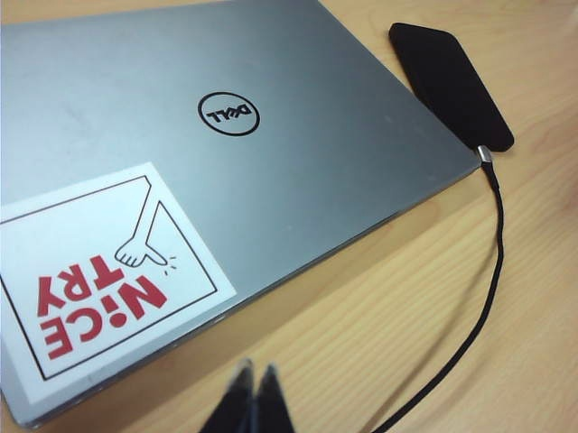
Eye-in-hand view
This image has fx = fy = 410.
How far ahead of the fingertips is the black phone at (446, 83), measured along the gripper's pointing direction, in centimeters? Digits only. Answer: 33.7
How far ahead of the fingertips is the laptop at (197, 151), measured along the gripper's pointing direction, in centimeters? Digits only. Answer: 16.7
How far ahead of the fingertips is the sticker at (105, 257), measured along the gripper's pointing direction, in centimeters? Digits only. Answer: 9.3
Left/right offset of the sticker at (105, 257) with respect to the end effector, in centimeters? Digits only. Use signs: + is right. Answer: -8.1
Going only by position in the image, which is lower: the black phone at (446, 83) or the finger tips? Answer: the finger tips
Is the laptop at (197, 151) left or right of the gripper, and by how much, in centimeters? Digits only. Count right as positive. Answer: -5.1
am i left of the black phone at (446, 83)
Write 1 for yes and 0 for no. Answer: 1
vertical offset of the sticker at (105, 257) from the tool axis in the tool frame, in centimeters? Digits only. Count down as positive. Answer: 3.0
